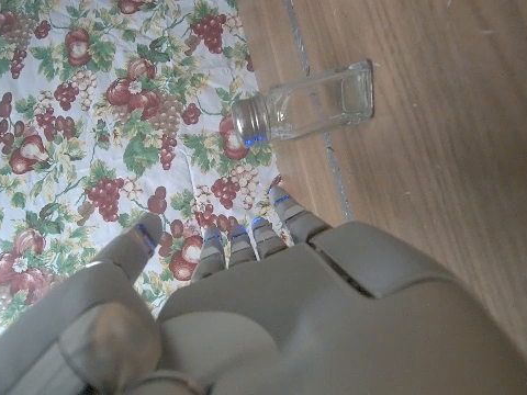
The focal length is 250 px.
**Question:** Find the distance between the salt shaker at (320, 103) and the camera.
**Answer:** 172 mm

